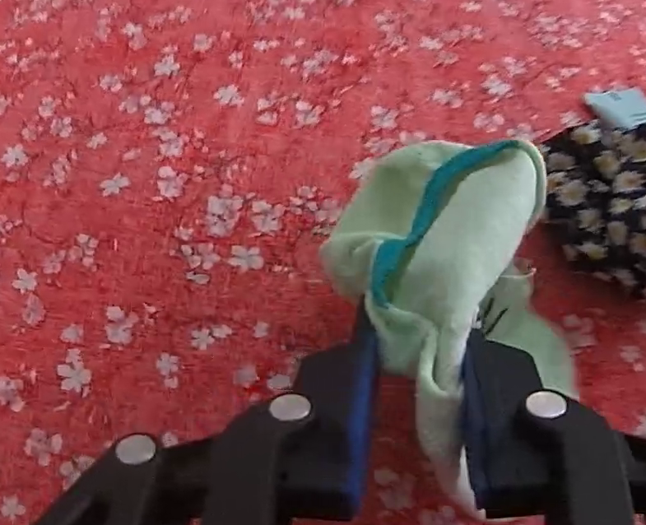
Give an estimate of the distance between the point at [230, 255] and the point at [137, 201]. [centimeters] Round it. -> 4 cm.
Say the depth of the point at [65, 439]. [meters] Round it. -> 0.13 m.
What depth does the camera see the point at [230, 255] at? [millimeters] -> 162 mm.
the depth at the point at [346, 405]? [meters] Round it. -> 0.08 m.
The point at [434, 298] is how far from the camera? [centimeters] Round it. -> 10 cm.
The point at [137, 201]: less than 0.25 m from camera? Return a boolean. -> True
